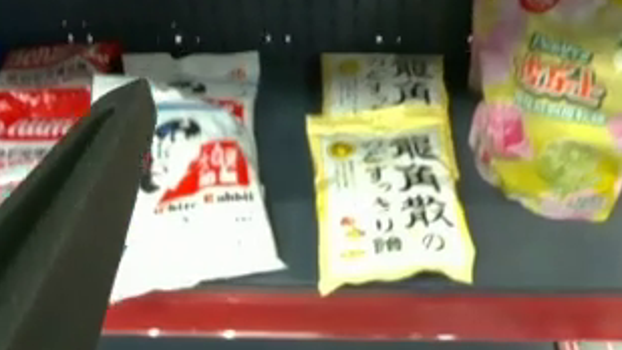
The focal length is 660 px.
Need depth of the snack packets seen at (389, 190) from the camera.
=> 489 mm
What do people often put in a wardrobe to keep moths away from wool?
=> Cedar blocks or lavender sachets
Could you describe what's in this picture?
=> A dark gripper finger reaches in front of a dark shelf with a red front edge, where colorful bags of what look like sweets are laid out.
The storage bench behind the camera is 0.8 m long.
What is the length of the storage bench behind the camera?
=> 0.8 m
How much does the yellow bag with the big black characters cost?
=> Can't tell from the photo.
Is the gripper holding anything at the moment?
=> No, the dark finger is in front of a white bag, but it doesn't appear to be holding anything.
